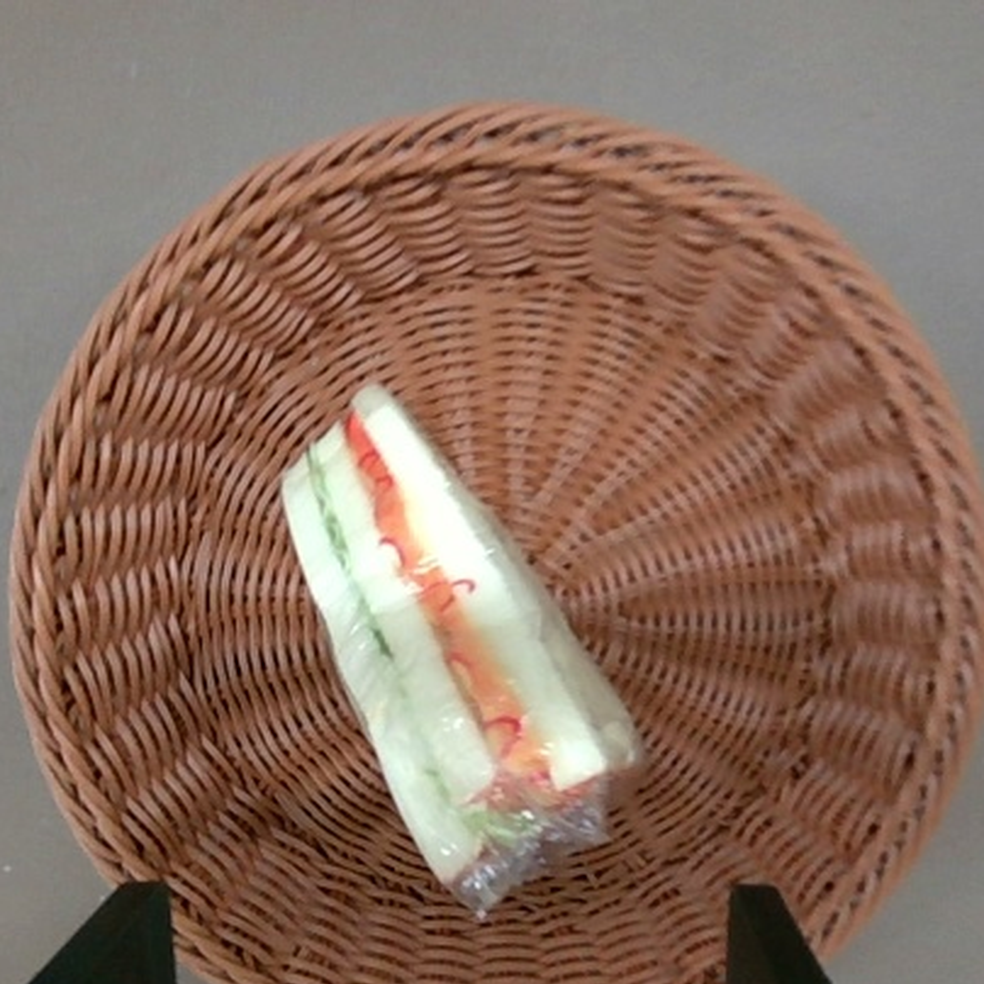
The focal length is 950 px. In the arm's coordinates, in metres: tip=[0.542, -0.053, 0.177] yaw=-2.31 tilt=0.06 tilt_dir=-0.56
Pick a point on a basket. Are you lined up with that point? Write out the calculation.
Basket: at (812, 439)
Spot straight below the gripper: (475, 806)
Gap right in the picture ≈ 0.103 m
Gap up in the picture ≈ 0.087 m
Picture right, in the arm's axes = (cos(yaw), sin(yaw)) = (cos(-2.31), sin(-2.31)) = (-0.674, -0.739)
Picture up, in the arm's axes = (-sin(yaw), cos(yaw)) = (0.739, -0.674)
Move = gap right × picture right + gap up × picture up = 0.103 × (-0.674, -0.739) + 0.087 × (0.739, -0.674) = (-0.005, -0.135) m
Target = tip + move = (0.542, -0.053) + (-0.005, -0.135) = (0.537, -0.188) m
Length of the move = √((-0.005)² + (-0.135)²) = 0.135 m
Lined up (within 0.02 m)? 0.135 ≥ 0.02, so no
